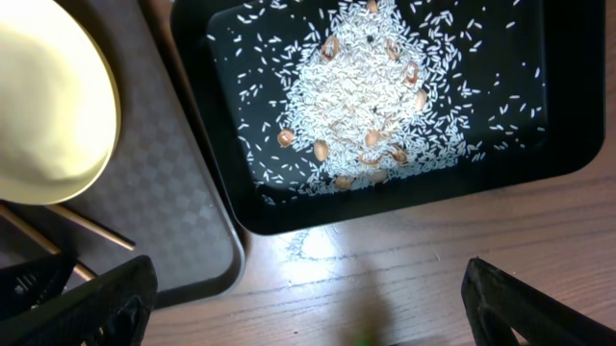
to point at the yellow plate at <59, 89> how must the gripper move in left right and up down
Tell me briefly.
Approximately 21.3 centimeters to the left and 2.5 centimeters up.
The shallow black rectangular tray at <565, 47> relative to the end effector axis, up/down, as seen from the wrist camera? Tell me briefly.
A correction of 6.0 centimeters up.
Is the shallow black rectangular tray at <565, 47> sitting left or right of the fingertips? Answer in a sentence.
That's right.
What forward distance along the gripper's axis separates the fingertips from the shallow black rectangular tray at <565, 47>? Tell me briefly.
16.6 centimeters forward.
